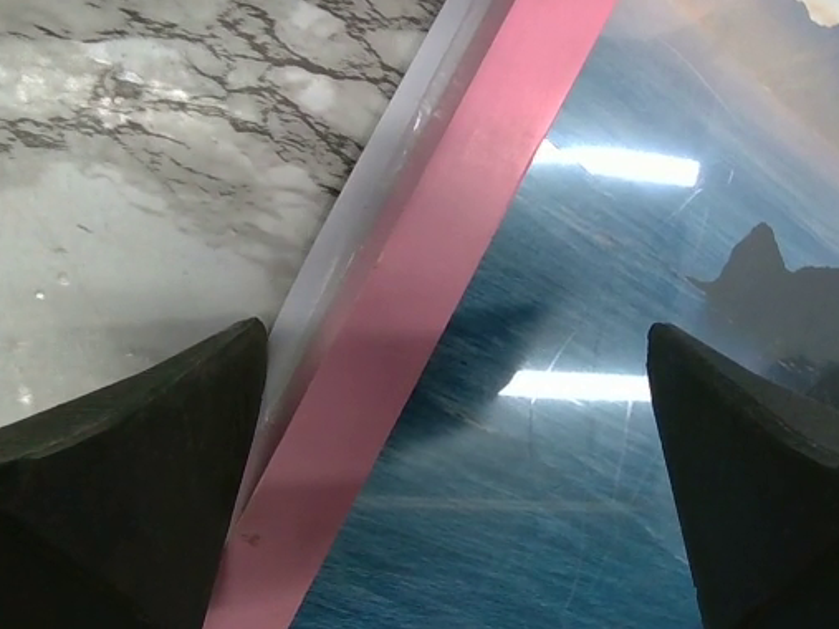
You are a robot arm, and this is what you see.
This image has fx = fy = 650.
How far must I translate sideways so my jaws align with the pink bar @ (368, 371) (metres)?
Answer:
0.019 m to the left
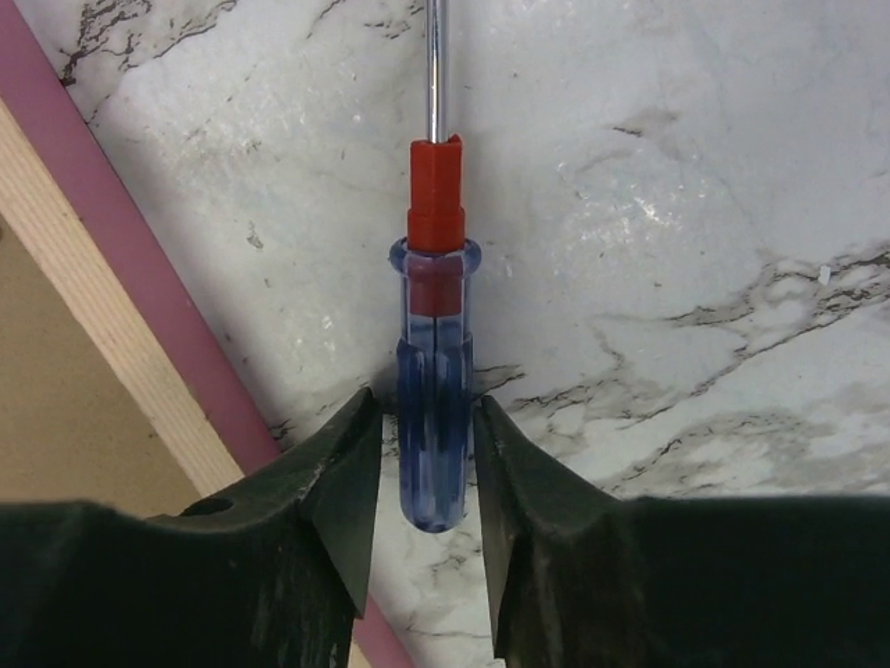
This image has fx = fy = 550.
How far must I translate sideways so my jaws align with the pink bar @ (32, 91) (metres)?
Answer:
0.080 m to the left
